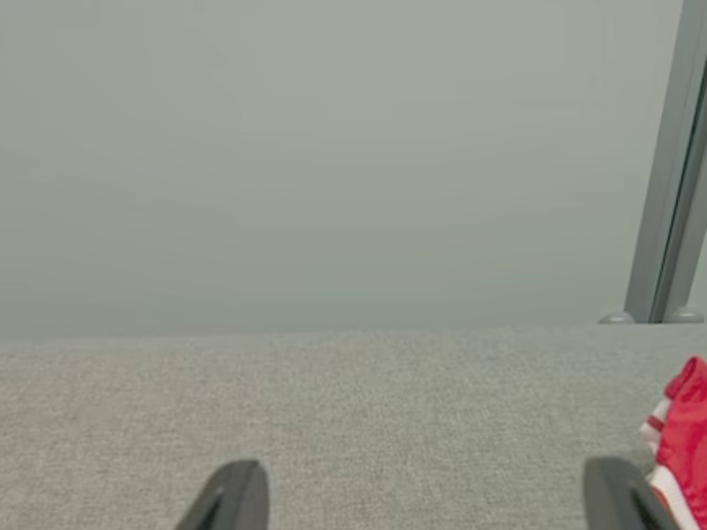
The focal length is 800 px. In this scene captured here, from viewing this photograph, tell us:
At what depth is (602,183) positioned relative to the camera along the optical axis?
68.5 centimetres

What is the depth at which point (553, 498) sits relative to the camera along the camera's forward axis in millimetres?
262

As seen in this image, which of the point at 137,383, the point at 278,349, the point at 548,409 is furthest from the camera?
the point at 278,349

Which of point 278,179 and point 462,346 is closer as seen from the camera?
point 462,346

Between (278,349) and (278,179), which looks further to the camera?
(278,179)

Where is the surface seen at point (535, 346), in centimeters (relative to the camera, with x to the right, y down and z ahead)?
(9.4, 4.1, 40.2)

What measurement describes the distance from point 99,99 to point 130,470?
42.3cm

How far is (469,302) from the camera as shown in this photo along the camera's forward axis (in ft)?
2.367

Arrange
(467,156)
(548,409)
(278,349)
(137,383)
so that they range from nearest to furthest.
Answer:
(548,409), (137,383), (278,349), (467,156)

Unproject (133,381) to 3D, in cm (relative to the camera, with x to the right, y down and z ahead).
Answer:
(-9.7, 5.3, 36.3)

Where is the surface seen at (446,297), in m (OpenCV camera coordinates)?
(0.084, 0.029, 0.720)

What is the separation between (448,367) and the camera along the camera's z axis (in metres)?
0.369

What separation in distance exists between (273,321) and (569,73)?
12.64 inches

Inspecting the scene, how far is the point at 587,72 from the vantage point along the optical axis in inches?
25.69

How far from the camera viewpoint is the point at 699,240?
0.717 metres

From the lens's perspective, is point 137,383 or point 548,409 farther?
point 137,383

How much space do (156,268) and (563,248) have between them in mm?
351

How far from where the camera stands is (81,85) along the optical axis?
2.128 feet

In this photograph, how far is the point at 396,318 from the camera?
726mm

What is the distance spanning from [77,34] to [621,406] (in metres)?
0.491

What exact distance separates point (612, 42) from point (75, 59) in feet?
1.326

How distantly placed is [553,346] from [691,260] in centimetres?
38.9

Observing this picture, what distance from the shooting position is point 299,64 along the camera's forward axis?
2.120 feet
